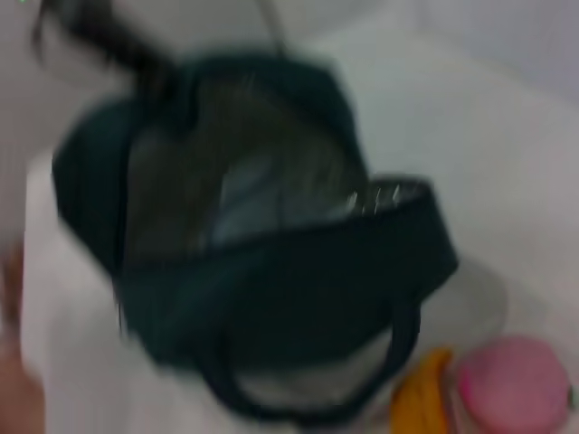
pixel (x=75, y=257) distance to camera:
573 mm
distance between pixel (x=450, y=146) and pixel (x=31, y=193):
491 mm
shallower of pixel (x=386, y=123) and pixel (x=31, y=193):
pixel (x=386, y=123)
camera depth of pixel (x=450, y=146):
527 mm
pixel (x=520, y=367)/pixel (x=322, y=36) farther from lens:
pixel (x=322, y=36)
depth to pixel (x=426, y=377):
340 mm
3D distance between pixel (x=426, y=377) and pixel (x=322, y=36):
528 mm
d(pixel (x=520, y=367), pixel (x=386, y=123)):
317 mm
